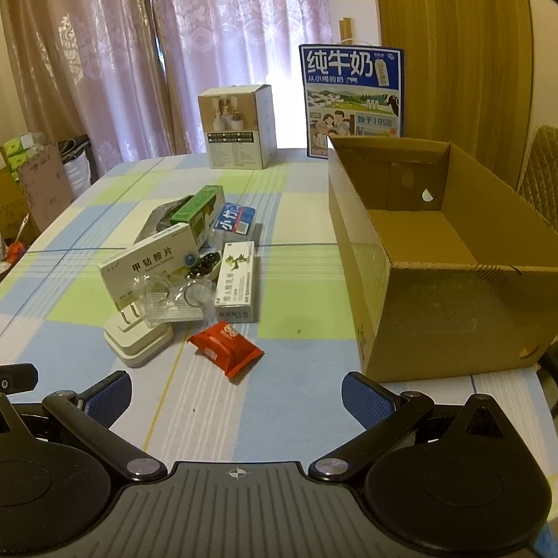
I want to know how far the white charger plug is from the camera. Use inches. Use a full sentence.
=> The white charger plug is at a depth of 12.3 inches.
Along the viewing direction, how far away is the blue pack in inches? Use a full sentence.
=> Seen from the camera, the blue pack lies at a depth of 17.6 inches.
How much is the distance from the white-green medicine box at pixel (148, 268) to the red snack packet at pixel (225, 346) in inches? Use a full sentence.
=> The 3D distance between the white-green medicine box at pixel (148, 268) and the red snack packet comes to 5.5 inches.
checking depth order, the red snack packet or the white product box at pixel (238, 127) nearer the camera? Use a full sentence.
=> Between the white product box at pixel (238, 127) and the red snack packet, the nearer to the camera turns out to be the red snack packet.
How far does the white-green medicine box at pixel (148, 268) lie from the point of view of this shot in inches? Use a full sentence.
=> The camera is separated from the white-green medicine box at pixel (148, 268) by 14.4 inches.
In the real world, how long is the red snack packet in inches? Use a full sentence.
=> The longest side of the red snack packet is approximately 2.1 inches.
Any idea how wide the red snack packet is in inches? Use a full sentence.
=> The true width of the red snack packet is 1.5 inches.
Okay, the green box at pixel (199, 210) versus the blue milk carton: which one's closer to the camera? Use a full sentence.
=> In this photo, of the green box at pixel (199, 210) and the blue milk carton, the one closer to the camera is the green box.
